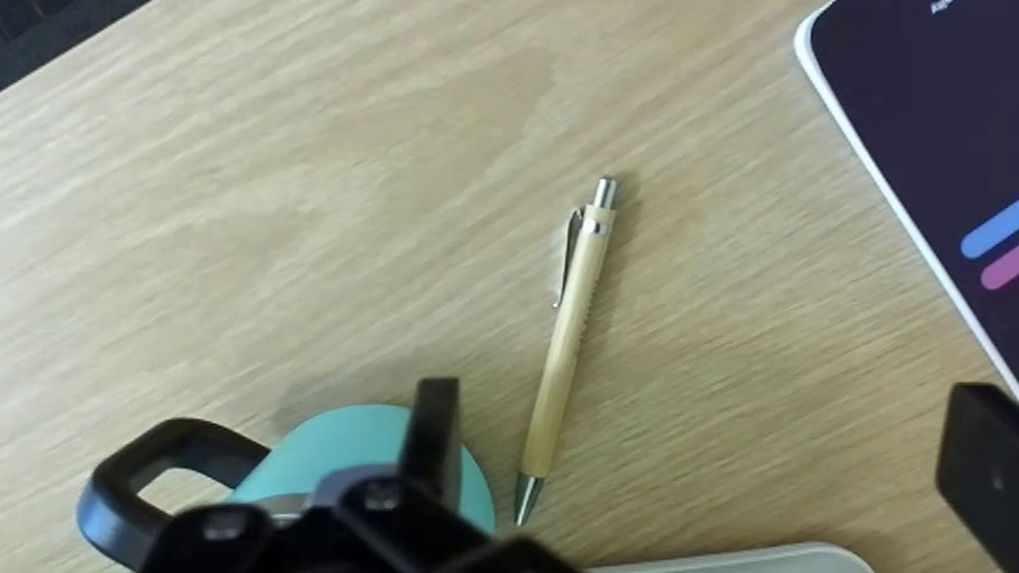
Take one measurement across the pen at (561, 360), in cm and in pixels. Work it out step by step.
Real size ≈ 13.1 cm
Endpoints: (528, 518), (601, 178)
Size in pixels = sqrt((601 - 528)^2 + (518 - 178)^2) = 348 px
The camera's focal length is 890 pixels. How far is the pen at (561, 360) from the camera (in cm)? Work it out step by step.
Distance = focal length * real size / size in pixels = 890 * 13.1 / 348 = 33.5 cm
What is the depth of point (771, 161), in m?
0.319
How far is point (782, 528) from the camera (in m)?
0.343
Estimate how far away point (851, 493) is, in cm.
34.0
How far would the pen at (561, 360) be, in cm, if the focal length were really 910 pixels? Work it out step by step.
Distance = focal length * real size / size in pixels = 910 * 13.1 / 348 = 34.3 cm
